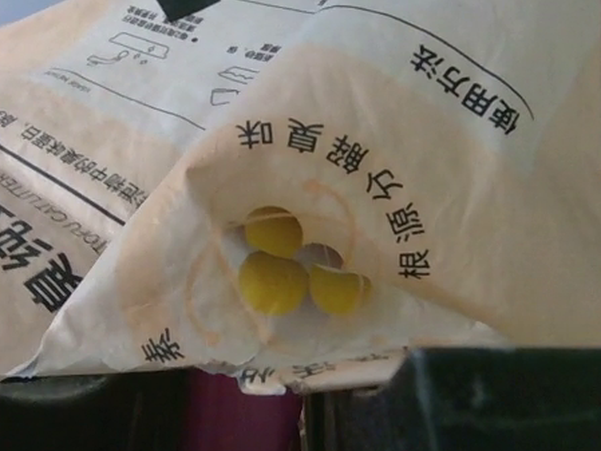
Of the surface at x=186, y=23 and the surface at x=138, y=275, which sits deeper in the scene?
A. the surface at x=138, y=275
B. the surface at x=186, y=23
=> B.
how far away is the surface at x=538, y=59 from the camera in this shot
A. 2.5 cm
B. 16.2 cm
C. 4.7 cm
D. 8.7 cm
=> D.
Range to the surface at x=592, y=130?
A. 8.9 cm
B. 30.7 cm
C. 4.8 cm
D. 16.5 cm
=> A.
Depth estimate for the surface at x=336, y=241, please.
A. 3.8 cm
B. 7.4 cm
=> B.
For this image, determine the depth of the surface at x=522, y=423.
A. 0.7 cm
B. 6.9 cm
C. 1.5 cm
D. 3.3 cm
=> D.
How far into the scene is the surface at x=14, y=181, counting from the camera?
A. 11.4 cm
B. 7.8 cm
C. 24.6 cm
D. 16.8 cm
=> A.
